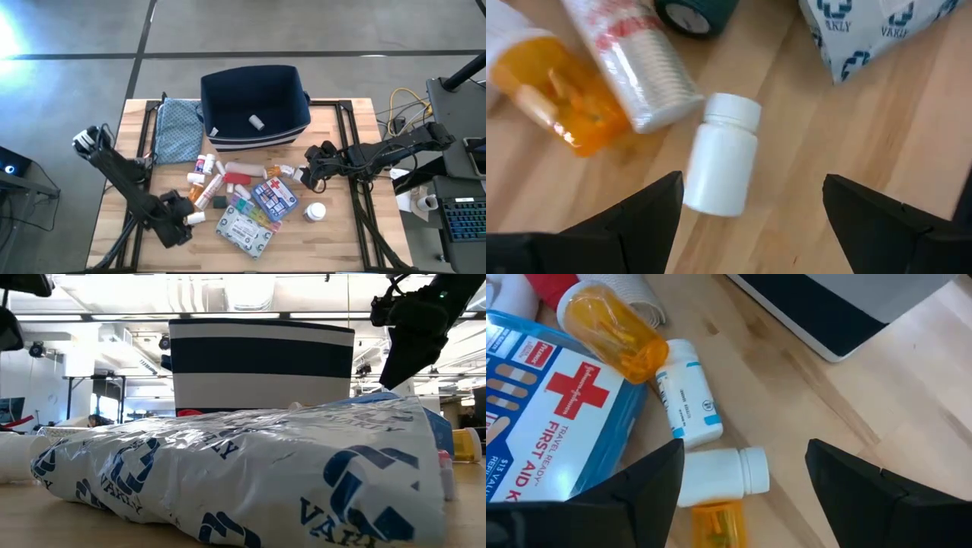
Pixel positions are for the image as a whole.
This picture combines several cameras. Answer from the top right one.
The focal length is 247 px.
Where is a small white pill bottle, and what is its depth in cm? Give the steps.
Position in the image: (722, 164)
Endpoints: (709, 213), (736, 95)
Size in pixels = √((736 − 709)² + (213 − 95)²) = 121 px
True size ≈ 7.2 cm
Distance = focal length × true size / size in pixels = 247 × 7.2 / 121 = 14.7 cm
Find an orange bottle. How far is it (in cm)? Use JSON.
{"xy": [561, 91], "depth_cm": 13.9}
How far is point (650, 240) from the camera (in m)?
0.072
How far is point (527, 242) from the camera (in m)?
0.034
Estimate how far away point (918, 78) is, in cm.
20.1
